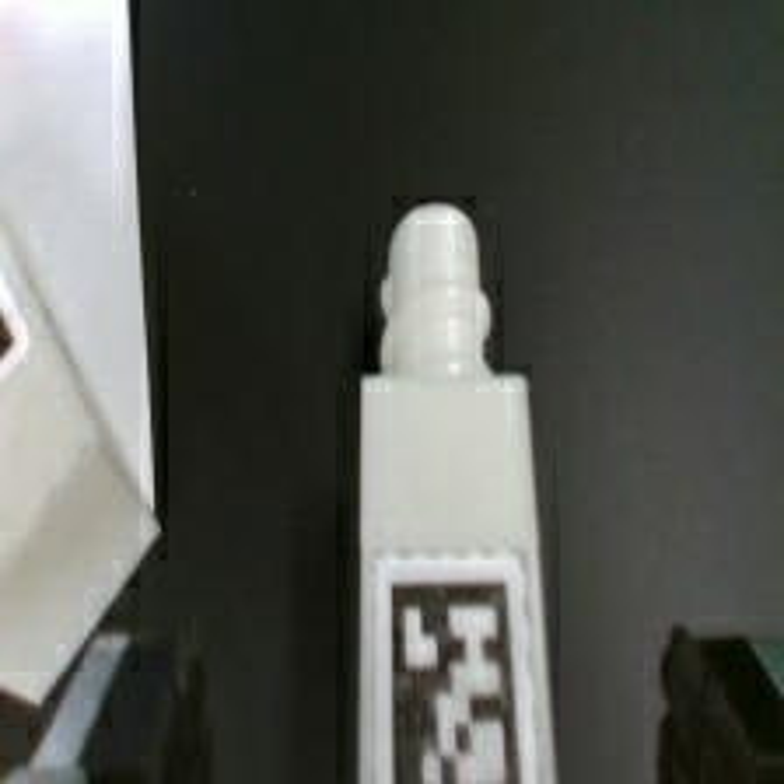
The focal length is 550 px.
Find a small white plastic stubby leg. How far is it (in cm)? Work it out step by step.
Location: (456, 684)
Endpoints: (362, 493), (533, 493)
Size in pixels = 533 - 362 = 171 px
Actual size ≈ 2.9 cm
Depth = focal length × actual size / size in pixels = 550 × 2.9 / 171 = 9.3 cm
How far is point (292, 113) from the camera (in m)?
0.15
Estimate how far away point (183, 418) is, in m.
0.13
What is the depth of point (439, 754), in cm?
8.3
